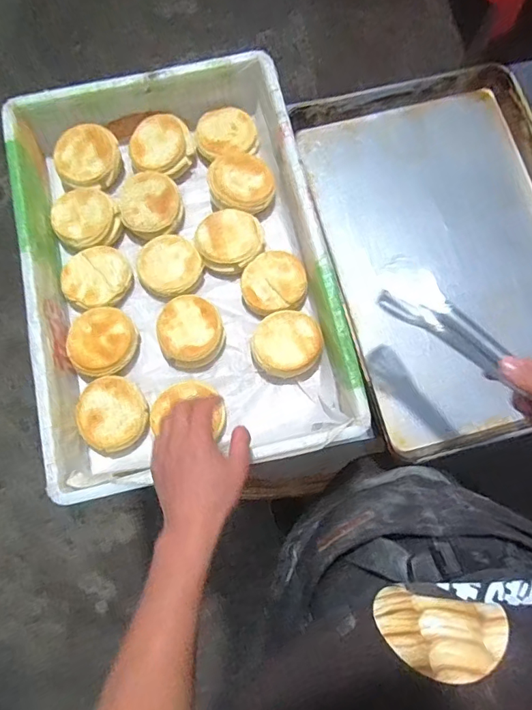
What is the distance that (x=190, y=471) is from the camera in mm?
484

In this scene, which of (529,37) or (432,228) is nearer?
(432,228)

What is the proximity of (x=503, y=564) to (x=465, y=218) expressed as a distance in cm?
57.0

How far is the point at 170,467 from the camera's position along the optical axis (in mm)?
491

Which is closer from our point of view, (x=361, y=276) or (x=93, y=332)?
(x=93, y=332)

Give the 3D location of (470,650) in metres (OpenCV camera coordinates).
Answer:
(0.122, 0.175, 0.278)

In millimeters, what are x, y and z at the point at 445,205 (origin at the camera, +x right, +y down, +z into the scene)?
(301, -251, 785)

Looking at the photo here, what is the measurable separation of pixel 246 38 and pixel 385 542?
2148 mm

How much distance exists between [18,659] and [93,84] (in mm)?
1604

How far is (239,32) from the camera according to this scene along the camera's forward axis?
1958 millimetres

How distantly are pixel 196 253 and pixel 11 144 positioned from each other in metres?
0.305

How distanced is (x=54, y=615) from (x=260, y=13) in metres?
2.350

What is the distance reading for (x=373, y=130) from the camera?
2.671 feet

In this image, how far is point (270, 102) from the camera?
723 mm

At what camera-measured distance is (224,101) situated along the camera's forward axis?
0.769m

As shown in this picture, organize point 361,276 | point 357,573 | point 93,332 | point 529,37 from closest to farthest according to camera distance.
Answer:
point 357,573, point 93,332, point 361,276, point 529,37

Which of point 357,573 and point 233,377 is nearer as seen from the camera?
point 357,573

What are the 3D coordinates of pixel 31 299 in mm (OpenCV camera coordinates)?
(-313, -74, 626)

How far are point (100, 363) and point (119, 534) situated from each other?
3.211ft

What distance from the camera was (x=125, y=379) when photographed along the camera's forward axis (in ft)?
2.212

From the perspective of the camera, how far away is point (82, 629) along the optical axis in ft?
4.753

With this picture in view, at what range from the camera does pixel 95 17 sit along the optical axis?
181.0 cm

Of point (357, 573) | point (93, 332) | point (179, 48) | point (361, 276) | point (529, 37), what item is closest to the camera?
point (357, 573)
